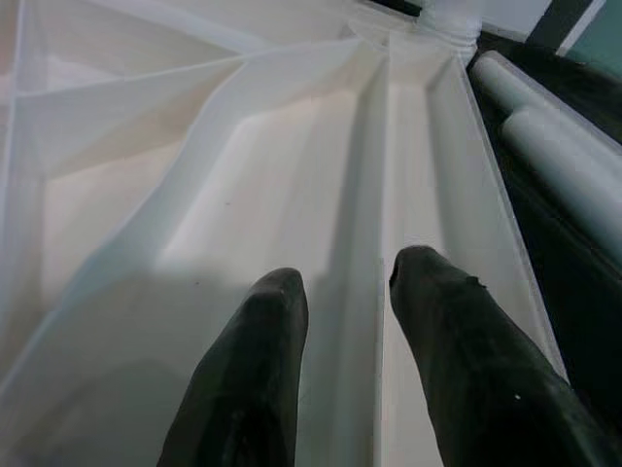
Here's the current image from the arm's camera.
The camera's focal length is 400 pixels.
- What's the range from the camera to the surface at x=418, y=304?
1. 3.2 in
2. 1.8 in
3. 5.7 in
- 1
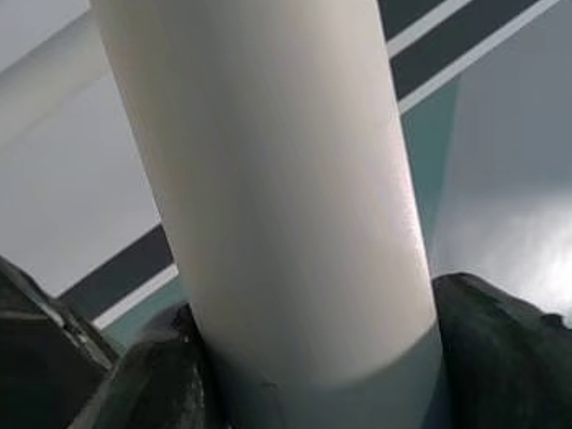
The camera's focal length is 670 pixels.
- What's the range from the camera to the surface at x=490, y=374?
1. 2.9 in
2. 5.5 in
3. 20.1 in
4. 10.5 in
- 1
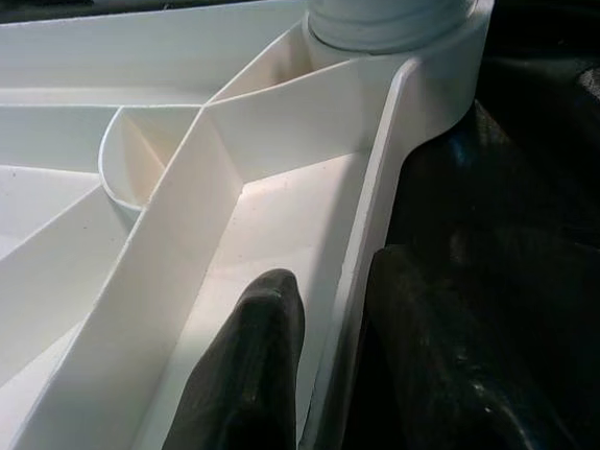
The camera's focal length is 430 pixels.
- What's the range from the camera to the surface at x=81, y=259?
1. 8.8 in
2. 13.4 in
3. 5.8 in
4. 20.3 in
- 3
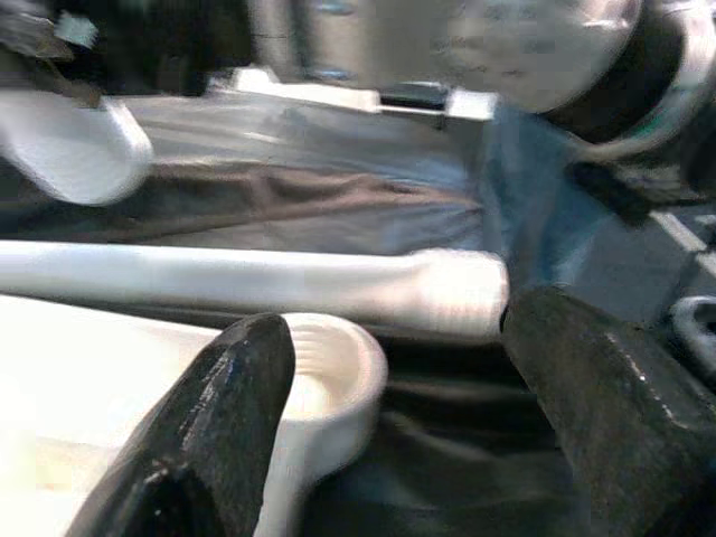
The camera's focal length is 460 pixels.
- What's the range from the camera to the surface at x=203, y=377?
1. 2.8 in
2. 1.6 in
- 1
